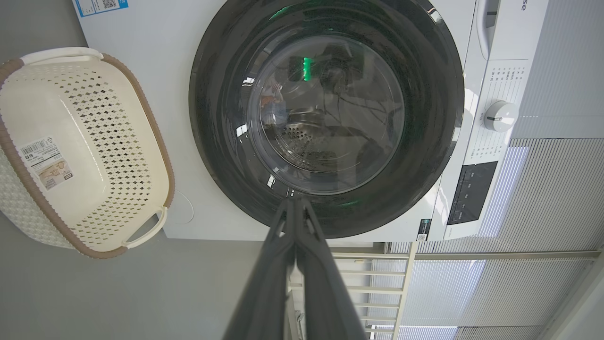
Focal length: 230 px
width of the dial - 5 centimetres
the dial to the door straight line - 10 centimetres
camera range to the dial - 37 centimetres
